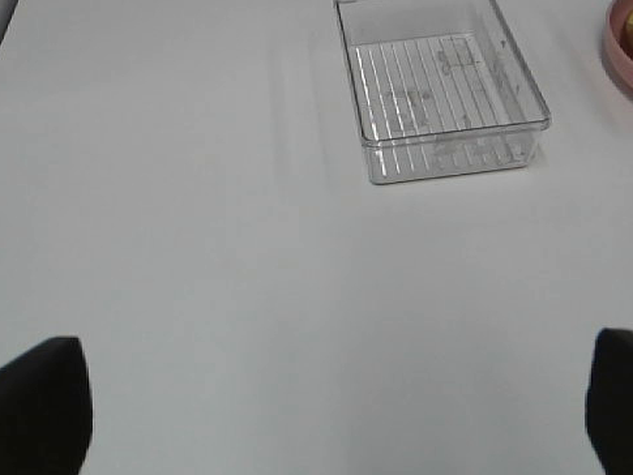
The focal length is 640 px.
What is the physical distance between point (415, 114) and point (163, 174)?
0.681ft

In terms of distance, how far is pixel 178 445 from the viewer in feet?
1.214

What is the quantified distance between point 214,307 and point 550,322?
0.212 metres

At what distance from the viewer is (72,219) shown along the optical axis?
1.572 ft

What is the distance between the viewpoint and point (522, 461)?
349mm

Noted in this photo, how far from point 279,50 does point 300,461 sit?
0.374 m

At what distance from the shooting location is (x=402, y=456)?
356 mm

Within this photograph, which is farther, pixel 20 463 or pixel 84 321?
pixel 84 321

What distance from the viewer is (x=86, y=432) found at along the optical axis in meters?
0.122

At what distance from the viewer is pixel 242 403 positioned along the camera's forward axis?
381 mm

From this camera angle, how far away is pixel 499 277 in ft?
1.380

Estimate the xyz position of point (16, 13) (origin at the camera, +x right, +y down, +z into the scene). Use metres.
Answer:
(-0.301, -0.225, 0.654)

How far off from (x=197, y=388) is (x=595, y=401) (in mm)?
303

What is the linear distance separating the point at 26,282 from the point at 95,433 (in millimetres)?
128

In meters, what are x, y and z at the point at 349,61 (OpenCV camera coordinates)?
(0.027, -0.146, 0.531)

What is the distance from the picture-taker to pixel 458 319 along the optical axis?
40.4 centimetres

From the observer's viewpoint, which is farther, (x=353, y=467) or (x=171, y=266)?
(x=171, y=266)

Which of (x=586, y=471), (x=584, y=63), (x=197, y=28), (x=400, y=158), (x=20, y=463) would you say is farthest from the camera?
(x=197, y=28)

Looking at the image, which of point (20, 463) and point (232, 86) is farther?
point (232, 86)

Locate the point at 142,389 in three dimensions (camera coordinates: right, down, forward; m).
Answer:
(-0.103, 0.090, 0.392)

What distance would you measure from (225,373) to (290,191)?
0.492 ft

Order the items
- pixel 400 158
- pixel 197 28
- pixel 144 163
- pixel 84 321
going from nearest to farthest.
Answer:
pixel 84 321 < pixel 400 158 < pixel 144 163 < pixel 197 28

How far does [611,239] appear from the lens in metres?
0.433
